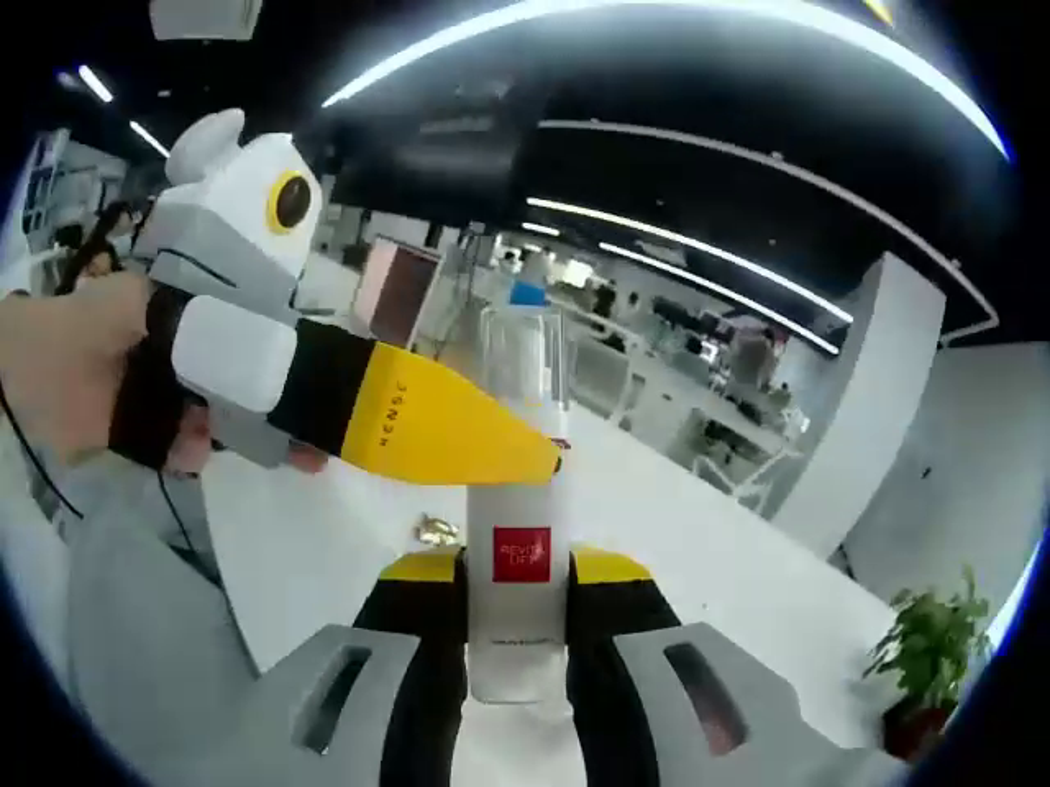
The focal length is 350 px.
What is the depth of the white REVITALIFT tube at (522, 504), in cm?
9.5
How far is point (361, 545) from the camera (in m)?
0.425
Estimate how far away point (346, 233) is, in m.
4.168
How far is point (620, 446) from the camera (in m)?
1.067
